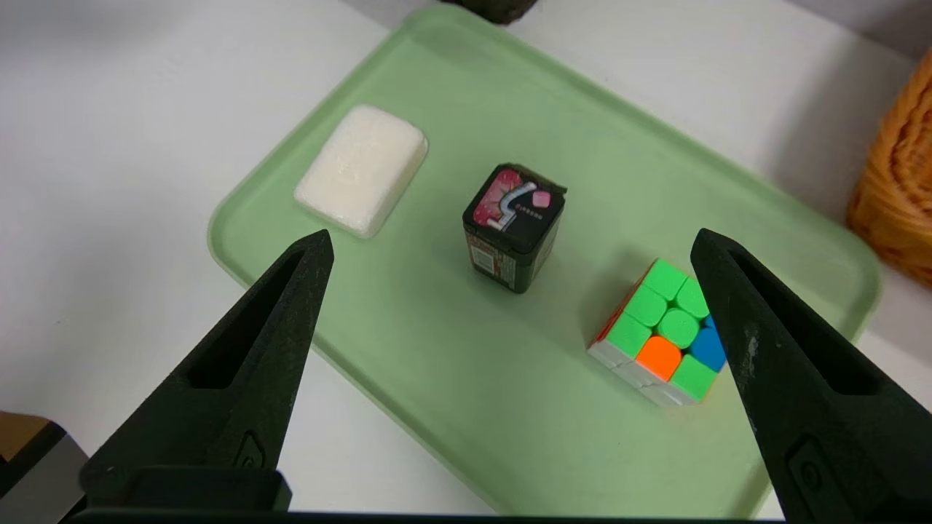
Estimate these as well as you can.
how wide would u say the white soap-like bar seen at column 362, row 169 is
It measures about 2.5 inches.
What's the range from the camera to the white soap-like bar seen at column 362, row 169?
Somewhere near 12.5 inches.
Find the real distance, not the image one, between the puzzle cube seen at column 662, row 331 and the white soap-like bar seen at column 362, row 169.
Around 8.3 inches.
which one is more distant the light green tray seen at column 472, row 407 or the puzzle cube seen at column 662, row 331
Looks like the light green tray.
